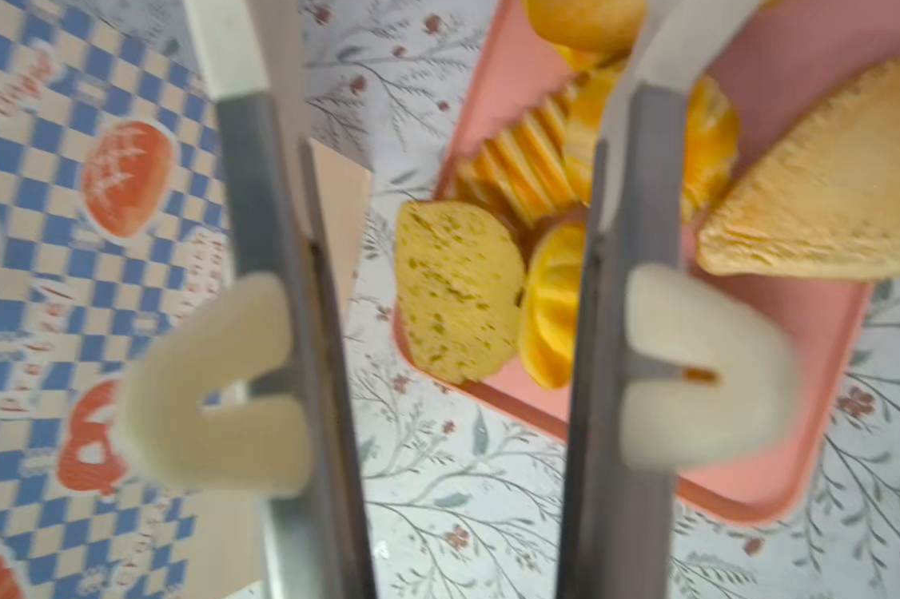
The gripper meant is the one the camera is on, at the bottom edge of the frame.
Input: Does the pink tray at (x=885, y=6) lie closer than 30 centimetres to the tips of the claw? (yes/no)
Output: No
